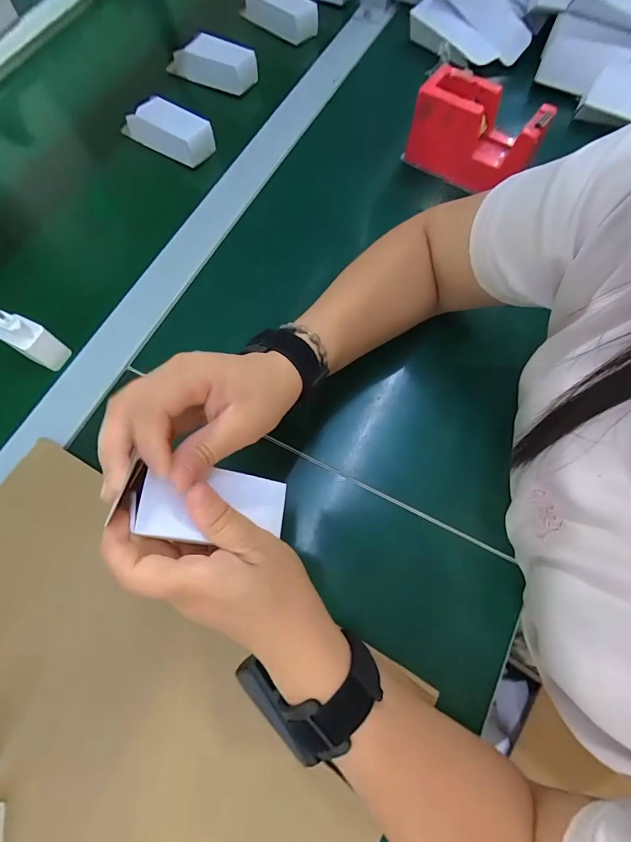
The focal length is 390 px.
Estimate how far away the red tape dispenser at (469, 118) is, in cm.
41.3
